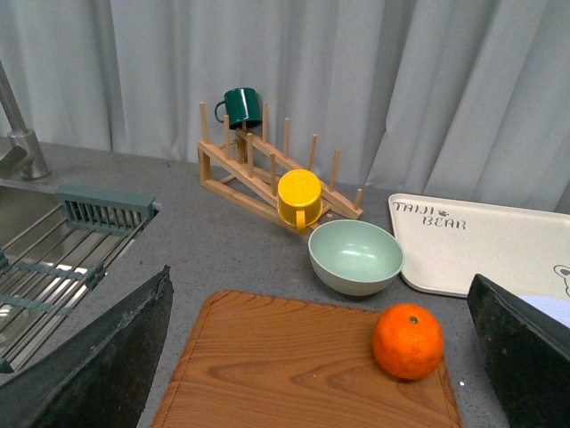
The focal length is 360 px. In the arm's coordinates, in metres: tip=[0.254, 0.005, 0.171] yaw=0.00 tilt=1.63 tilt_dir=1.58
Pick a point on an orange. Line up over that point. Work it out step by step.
Orange: pixel (408, 333)
Where the gripper would land: below the image
Offset right in the image ≈ 0.122 m
Offset up in the image ≈ 0.188 m
Image right, in the arm's axes = (cos(yaw), sin(yaw)) = (cos(0.00), sin(0.00)) = (1.000, 0.000)
Image up, in the arm's axes = (-sin(yaw), cos(yaw)) = (0.000, 1.000)
Move = offset right · image right + offset up · image up = 0.122 · (1.000, 0.000) + 0.188 · (0.000, 1.000) = (0.122, 0.188) m
Goal = tip + move = (0.254, 0.005) + (0.122, 0.188) = (0.376, 0.193) m
Distance to move = √(0.122² + 0.188²) = 0.224 m
Lined up before moving (within 0.02 m)? 0.224 ≥ 0.02, so no
